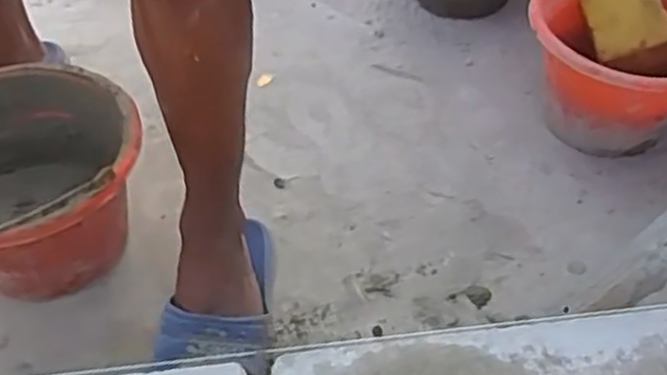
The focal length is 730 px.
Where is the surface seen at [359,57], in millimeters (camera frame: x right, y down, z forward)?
(40, -187, 1053)

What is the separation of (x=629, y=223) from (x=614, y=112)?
134 millimetres

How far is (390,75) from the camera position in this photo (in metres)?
1.02

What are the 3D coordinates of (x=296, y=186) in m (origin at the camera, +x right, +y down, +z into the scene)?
(-0.043, 0.000, 0.892)

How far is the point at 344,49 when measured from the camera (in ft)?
3.50

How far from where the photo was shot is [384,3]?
3.702 ft

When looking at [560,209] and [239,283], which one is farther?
[560,209]

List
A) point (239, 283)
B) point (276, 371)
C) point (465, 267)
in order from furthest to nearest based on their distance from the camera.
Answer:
point (465, 267)
point (239, 283)
point (276, 371)

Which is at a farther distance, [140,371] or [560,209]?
[560,209]

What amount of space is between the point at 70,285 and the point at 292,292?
22.9 cm

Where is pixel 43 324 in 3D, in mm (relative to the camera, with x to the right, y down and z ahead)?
(-298, 142, 784)

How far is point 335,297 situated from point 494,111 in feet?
1.14

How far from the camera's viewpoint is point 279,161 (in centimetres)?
92.2

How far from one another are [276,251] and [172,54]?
313mm

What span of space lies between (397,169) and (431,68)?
0.19 meters

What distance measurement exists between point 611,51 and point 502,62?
0.20 meters

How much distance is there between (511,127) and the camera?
93.2cm

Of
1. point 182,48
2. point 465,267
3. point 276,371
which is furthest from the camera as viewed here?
point 465,267

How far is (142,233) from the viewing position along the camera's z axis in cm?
84.9

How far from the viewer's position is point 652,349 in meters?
0.46

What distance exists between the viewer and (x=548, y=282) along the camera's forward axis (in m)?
0.78

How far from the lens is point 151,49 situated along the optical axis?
1.902 feet

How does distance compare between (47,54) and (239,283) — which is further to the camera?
(47,54)
